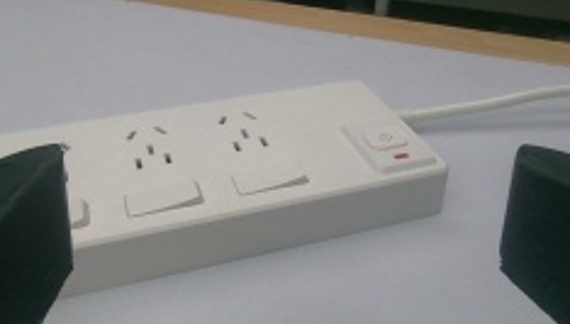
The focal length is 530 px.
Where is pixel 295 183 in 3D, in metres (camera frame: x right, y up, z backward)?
(0.004, -0.009, -0.220)

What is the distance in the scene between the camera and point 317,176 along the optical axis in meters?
0.226

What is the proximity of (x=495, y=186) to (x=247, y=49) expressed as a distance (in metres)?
0.196

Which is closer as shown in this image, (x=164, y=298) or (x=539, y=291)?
(x=539, y=291)

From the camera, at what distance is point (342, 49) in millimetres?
389

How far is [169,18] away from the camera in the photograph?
42.5 centimetres

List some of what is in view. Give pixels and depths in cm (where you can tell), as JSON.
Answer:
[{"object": "strip", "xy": [198, 176], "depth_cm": 22.1}, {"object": "cord", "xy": [566, 93]}]

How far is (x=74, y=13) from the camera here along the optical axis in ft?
1.411

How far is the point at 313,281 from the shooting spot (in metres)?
0.213

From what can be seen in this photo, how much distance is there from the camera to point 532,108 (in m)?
0.334

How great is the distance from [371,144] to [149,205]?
102 millimetres

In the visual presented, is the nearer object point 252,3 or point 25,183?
point 25,183

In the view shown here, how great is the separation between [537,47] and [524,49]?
17 mm

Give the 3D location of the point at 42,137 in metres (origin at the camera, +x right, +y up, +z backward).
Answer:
(-0.114, 0.011, -0.239)

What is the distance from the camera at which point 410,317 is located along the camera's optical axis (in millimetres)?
202

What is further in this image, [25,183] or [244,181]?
[244,181]

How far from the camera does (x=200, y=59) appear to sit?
1.207 ft

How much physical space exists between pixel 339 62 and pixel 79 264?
0.785 feet
